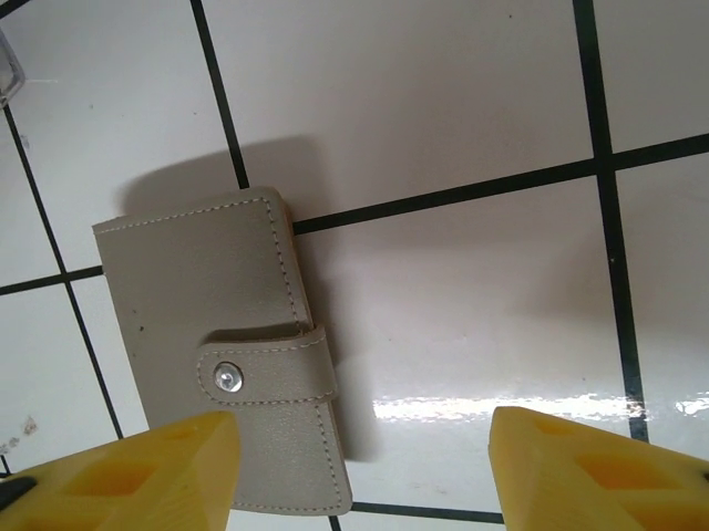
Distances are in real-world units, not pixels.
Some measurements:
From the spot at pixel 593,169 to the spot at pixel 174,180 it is 5.0 in.
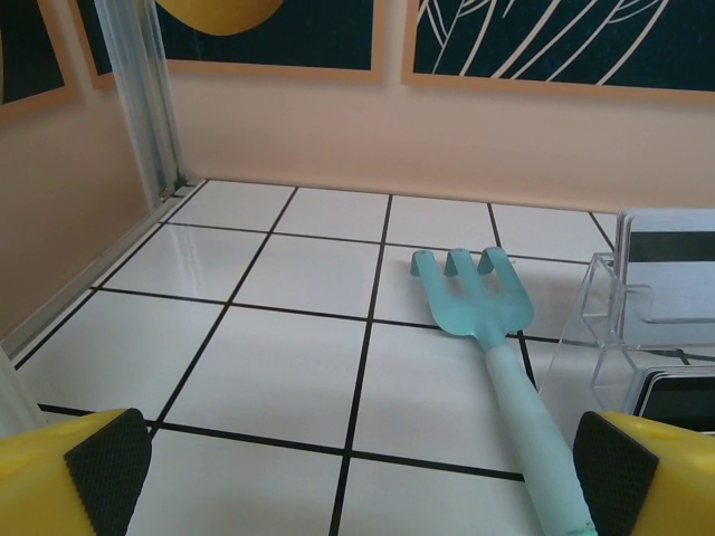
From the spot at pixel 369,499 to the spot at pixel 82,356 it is 7.5 in.
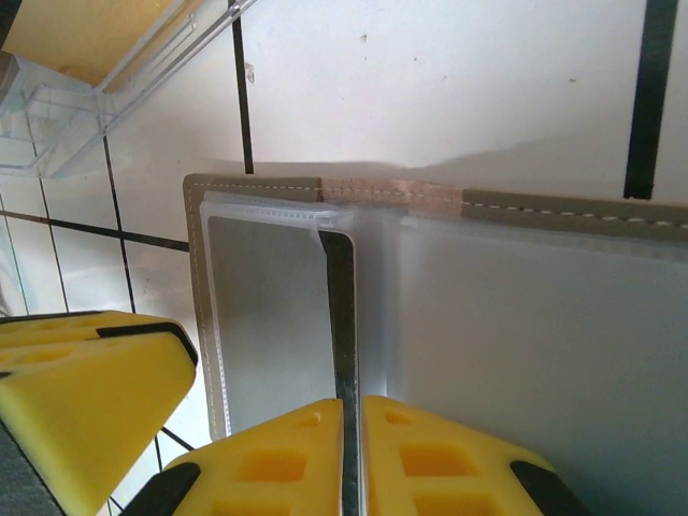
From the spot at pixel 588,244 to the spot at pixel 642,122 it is 0.8 in.
